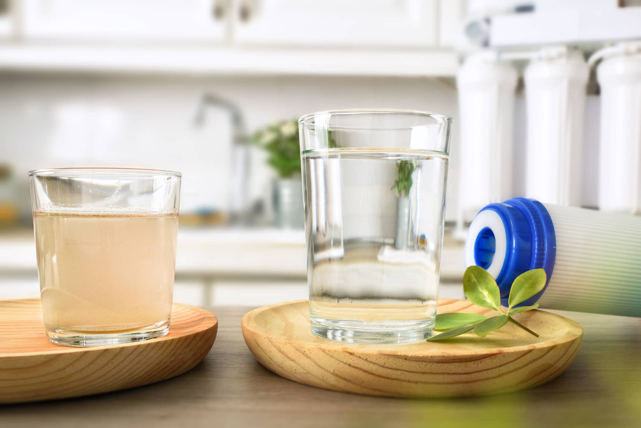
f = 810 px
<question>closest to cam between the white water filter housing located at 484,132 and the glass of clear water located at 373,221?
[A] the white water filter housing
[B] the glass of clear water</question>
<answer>B</answer>
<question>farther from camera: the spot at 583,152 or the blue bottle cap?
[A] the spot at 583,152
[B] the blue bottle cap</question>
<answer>A</answer>
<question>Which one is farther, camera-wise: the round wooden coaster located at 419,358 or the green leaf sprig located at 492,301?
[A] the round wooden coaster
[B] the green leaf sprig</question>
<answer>B</answer>
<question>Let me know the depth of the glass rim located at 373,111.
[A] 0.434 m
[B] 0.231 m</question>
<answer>A</answer>
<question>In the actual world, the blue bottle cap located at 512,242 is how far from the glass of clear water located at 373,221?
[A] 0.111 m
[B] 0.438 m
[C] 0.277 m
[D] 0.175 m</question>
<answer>A</answer>
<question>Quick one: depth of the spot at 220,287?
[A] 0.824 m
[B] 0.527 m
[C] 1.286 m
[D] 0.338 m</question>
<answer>C</answer>
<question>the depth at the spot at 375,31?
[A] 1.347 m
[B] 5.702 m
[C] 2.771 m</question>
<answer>A</answer>
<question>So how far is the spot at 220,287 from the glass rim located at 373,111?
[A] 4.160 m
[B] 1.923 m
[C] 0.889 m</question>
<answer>C</answer>
